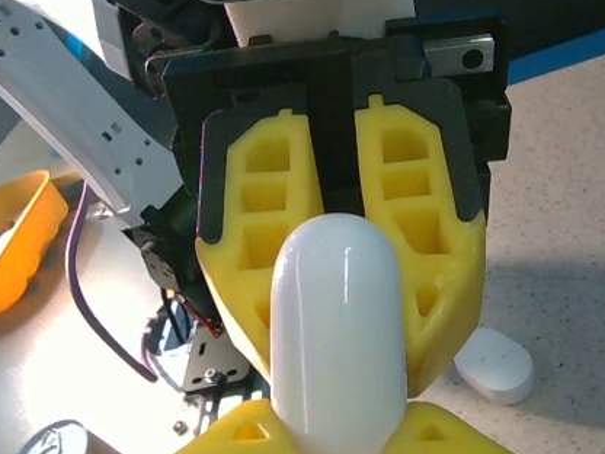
Length of the straight line joining the spot at pixel 352,376 and the spot at pixel 431,195 (millimetres)? No need to be exact. 55 millimeters.
Length of the straight line joining the spot at pixel 162,258 and the white pebble seen at 495,365 (millimetres)? No need to be exact. 275 millimeters.
Length of the straight line joining the spot at pixel 204,109 and the spot at pixel 182,400 (millimetres)? No need to be exact. 405 millimeters.
Length of the straight line joining the spot at pixel 233,90 and the spot at pixel 172,89 (millimetres)? No need to be exact. 19 millimeters.
Tell me how far into the scene the white pebble seen at 495,365 sits, measured from the camera. Answer in millimetres. No need to be exact. 378 millimeters.
